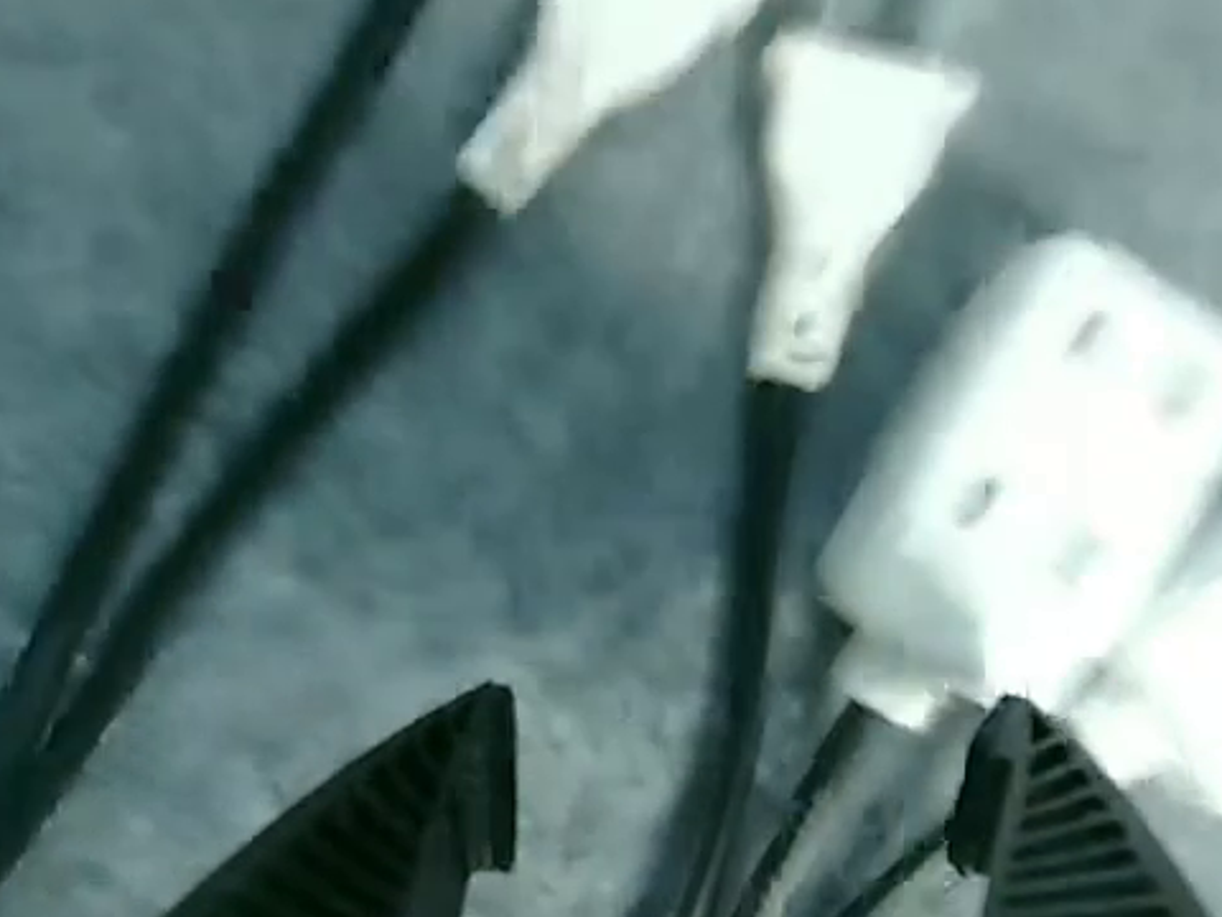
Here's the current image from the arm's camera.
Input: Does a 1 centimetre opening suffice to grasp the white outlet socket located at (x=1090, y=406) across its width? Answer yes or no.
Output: no
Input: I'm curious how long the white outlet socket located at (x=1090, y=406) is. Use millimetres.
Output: 49 millimetres end to end.
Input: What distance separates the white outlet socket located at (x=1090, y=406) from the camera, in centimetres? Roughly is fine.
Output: Estimated at 12 centimetres.
